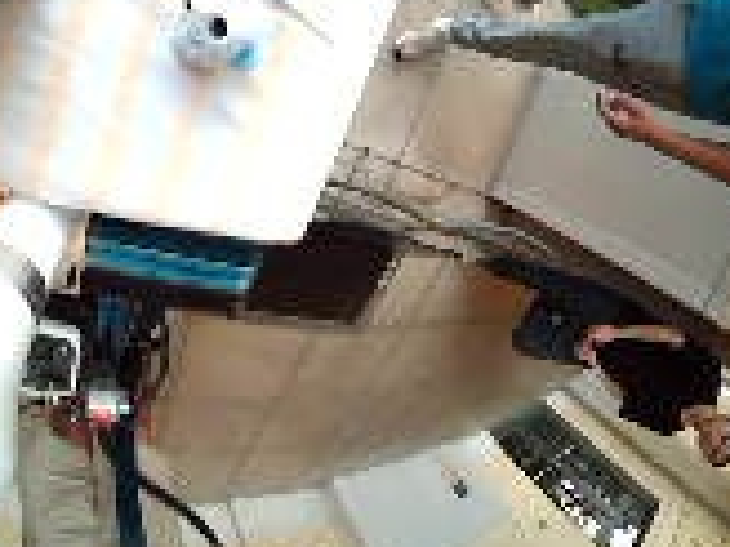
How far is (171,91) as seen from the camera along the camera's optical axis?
0.236 metres

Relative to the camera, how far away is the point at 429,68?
1166mm

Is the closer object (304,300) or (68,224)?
(68,224)

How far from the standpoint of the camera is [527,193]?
1.616 metres

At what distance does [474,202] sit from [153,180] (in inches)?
66.88

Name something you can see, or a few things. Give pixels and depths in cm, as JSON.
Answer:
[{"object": "white-covered table", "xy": [77, 117], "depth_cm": 20.9}]

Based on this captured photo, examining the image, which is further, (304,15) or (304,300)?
(304,300)

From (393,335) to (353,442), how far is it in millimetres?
1222

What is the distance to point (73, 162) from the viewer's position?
0.230 meters

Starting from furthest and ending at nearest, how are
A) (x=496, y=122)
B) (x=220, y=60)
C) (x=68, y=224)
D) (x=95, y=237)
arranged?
(x=496, y=122)
(x=95, y=237)
(x=68, y=224)
(x=220, y=60)

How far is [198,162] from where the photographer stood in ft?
0.945

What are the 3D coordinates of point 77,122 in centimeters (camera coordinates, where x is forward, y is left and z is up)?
(21.1, 25.8, 11.1)

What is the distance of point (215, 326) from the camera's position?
55.22 inches

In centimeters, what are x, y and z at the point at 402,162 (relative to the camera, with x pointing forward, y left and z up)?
(136.5, -16.7, 45.5)

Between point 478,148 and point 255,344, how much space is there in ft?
4.662

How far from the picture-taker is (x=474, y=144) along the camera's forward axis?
1.525 metres

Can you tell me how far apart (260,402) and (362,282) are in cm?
128.5

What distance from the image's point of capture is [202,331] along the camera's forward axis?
4.549ft
